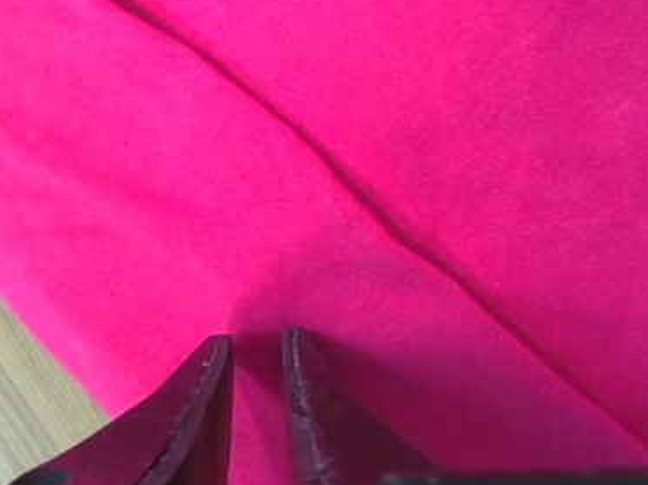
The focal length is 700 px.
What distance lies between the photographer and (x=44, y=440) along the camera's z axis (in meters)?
0.218

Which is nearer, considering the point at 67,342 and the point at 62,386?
the point at 67,342

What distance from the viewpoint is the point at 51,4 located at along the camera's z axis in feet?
0.498

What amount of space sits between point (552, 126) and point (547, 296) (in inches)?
1.09

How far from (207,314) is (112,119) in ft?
0.159

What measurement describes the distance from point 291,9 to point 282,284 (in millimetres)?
53

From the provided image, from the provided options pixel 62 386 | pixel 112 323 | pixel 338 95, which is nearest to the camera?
pixel 338 95

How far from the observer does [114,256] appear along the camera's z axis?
0.163 m

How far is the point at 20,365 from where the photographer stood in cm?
21.3

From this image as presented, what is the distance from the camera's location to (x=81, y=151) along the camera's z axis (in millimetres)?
161

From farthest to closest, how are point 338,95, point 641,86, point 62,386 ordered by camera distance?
point 62,386
point 338,95
point 641,86

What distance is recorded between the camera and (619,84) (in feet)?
0.334

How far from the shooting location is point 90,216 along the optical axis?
16.4 centimetres

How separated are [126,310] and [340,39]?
84mm

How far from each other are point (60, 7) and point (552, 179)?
0.363ft

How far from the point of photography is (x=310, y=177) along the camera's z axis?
131 mm

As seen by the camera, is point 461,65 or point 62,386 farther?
point 62,386

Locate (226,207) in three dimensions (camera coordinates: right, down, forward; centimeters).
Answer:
(-2.0, -0.7, 14.3)

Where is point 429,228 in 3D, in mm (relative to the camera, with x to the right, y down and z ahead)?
(18, -2, 123)

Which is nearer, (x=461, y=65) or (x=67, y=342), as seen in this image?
(x=461, y=65)

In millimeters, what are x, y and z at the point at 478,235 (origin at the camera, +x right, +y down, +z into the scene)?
(26, -1, 119)

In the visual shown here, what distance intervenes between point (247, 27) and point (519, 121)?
0.177 ft

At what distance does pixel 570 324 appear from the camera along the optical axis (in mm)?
115
